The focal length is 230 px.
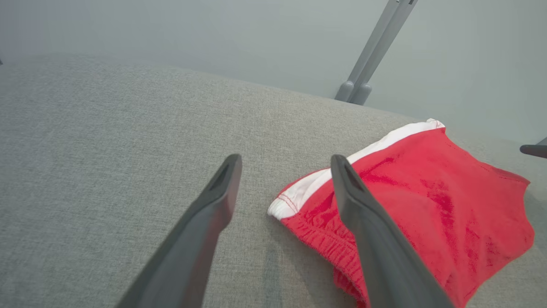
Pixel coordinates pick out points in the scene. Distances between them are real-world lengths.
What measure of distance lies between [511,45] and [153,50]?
0.969 meters

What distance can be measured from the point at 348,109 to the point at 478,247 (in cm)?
22.1

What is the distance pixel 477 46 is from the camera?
0.567m

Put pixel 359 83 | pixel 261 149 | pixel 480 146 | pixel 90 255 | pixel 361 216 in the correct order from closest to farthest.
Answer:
pixel 361 216
pixel 90 255
pixel 261 149
pixel 480 146
pixel 359 83

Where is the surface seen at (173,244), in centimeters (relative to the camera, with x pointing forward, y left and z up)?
(6.7, 3.0, -2.7)

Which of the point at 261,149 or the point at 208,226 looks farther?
the point at 261,149

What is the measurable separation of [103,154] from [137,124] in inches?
1.71

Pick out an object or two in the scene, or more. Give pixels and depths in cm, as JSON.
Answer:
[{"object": "garment", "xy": [426, 207], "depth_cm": 20.7}]

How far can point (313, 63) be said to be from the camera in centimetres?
60.3

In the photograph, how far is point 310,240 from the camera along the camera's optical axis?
16.1cm

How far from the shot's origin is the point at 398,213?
0.192 metres

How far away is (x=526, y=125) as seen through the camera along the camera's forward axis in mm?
788

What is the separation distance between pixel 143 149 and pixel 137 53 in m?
0.497

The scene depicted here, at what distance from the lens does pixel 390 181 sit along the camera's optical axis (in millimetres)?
231

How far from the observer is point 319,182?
7.51 inches

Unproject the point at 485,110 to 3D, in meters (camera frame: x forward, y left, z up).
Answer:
(0.737, -0.747, 0.152)

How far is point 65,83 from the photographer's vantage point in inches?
9.77

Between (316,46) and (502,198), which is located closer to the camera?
(502,198)
